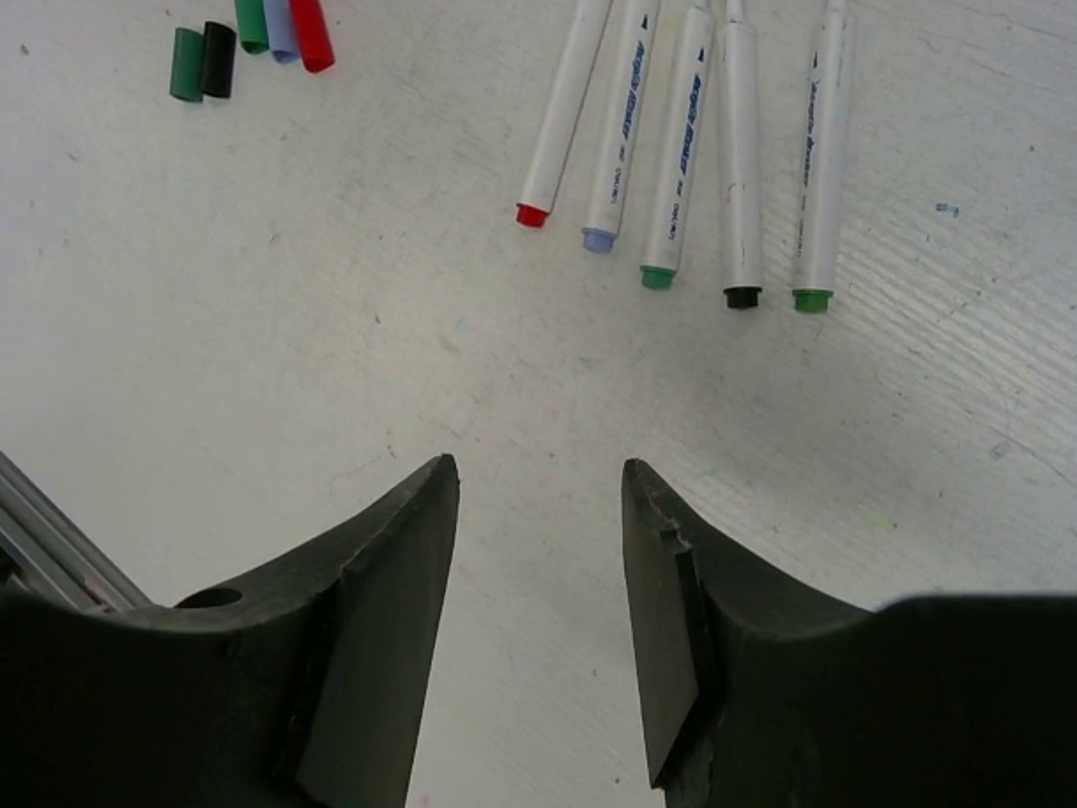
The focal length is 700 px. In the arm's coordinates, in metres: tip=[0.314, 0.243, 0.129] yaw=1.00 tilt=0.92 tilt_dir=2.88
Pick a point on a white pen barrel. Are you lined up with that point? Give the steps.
White pen barrel: pixel (694, 52)
Where the gripper would land if it went straight down: (663, 438)
Error right in the picture ≈ 0.013 m
Error up in the picture ≈ 0.131 m
Picture right, in the arm's axes = (cos(yaw), sin(yaw)) = (cos(1.00), sin(1.00)) = (0.540, 0.841)
Picture up, in the arm's axes = (-sin(yaw), cos(yaw)) = (-0.841, 0.540)
Move = error right · picture right + error up · picture up = 0.013 · (0.540, 0.841) + 0.131 · (-0.841, 0.540) = (-0.103, 0.082) m
Goal = tip + move = (0.314, 0.243) + (-0.103, 0.082) = (0.211, 0.325) m
Length of the move = √((-0.103)² + 0.082²) = 0.132 m
Lined up (within 0.02 m)? 0.132 ≥ 0.02, so no
